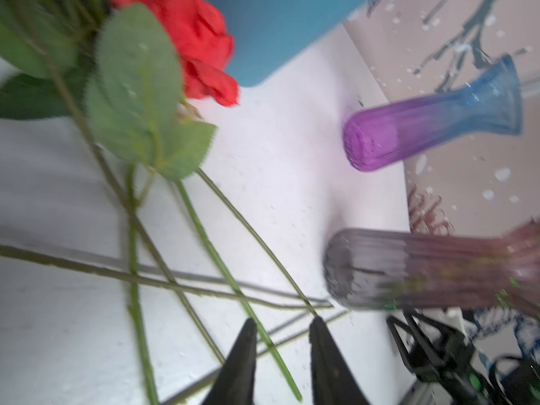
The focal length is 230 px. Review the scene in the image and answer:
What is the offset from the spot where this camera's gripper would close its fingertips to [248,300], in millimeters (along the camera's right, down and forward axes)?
(-23, 32, 108)

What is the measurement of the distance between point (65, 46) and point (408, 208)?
33.47 inches

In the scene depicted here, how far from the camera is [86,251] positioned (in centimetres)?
13.1

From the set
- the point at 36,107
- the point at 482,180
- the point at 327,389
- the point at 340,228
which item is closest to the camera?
the point at 327,389

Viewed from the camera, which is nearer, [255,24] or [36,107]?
[36,107]

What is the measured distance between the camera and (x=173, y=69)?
13.3cm

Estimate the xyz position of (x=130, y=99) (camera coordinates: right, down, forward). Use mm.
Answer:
(-75, -52, 127)

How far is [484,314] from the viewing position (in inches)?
22.10

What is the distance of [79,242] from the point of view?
129 millimetres

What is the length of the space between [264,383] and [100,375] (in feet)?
0.43

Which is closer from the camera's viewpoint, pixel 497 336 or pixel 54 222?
pixel 54 222

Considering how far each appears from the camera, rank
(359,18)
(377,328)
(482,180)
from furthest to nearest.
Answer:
(482,180) > (359,18) > (377,328)

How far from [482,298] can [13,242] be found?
0.34 meters

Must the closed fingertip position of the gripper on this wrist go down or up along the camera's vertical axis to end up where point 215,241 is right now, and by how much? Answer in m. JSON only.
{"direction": "up", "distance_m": 0.019}

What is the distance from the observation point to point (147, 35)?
0.12 m

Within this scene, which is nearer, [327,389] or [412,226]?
[327,389]

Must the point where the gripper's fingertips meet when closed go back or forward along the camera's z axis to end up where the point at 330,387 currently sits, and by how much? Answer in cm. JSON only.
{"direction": "back", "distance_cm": 3.4}

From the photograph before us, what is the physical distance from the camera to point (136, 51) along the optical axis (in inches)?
4.64

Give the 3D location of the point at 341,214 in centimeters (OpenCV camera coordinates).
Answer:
(11.4, 1.7, 35.8)

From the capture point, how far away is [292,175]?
277 mm

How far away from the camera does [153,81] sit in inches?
5.07

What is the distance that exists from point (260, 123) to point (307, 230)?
0.13m

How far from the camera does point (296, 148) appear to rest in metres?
0.29

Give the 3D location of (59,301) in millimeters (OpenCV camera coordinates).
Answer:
(-105, 46, 122)

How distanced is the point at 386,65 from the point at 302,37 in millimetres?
562

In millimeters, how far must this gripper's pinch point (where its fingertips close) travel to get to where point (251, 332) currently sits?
16

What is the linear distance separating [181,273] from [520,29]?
2.671ft
